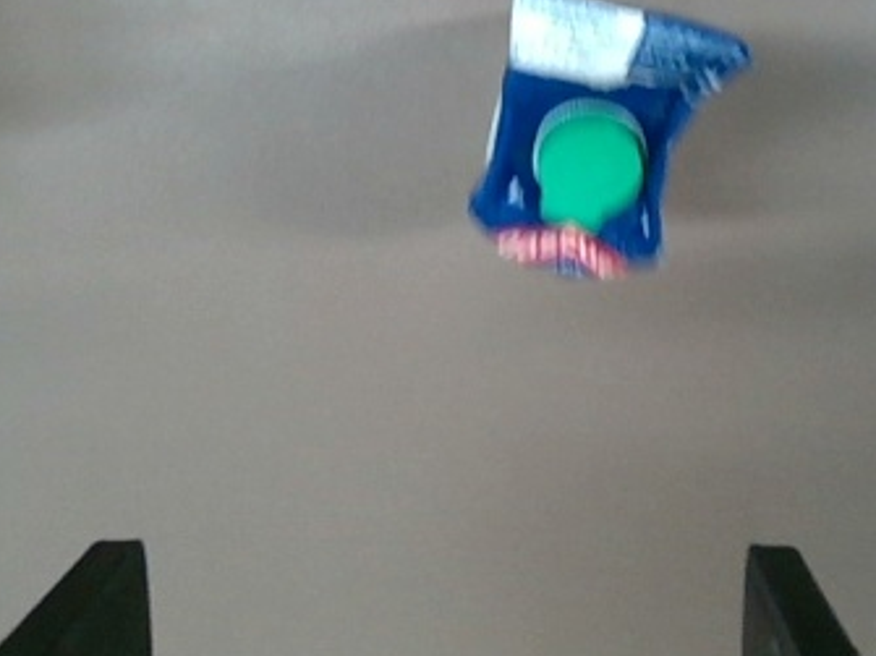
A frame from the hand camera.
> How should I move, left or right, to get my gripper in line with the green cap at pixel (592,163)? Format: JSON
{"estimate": "right"}
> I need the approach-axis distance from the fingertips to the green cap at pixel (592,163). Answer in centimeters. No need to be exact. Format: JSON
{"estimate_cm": 13}
